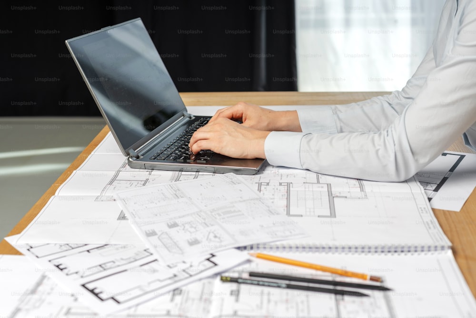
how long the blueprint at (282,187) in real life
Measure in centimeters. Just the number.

52.2

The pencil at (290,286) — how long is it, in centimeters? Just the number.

16.8

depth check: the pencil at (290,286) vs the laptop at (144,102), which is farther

laptop

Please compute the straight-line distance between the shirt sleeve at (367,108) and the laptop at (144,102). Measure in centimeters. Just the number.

39.8

